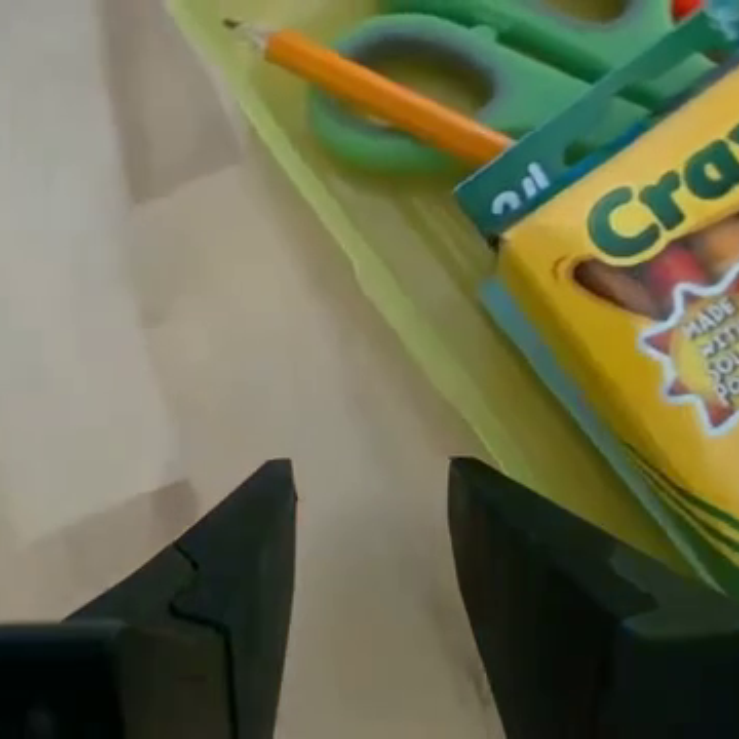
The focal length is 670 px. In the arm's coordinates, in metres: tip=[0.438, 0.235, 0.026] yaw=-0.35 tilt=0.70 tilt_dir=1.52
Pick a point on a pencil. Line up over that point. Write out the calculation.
Pencil: pixel (366, 83)
Going straight down, the gripper lands at: (404, 505)
Gap right in the picture ≈ -0.003 m
Gap up in the picture ≈ 0.089 m
Picture right, in the arm's axes = (cos(yaw), sin(yaw)) = (cos(-0.35), sin(-0.35)) = (0.939, -0.343)
Picture up, in the arm's axes = (-sin(yaw), cos(yaw)) = (0.343, 0.939)
Move = gap right × picture right + gap up × picture up = -0.003 × (0.939, -0.343) + 0.089 × (0.343, 0.939) = (0.028, 0.085) m
New position = tip + move = (0.438, 0.235) + (0.028, 0.085) = (0.466, 0.320) m
Length of the move = √(0.028² + 0.085²) = 0.089 m
Lined up already (within 0.02 m)? 0.089 ≥ 0.02, so no
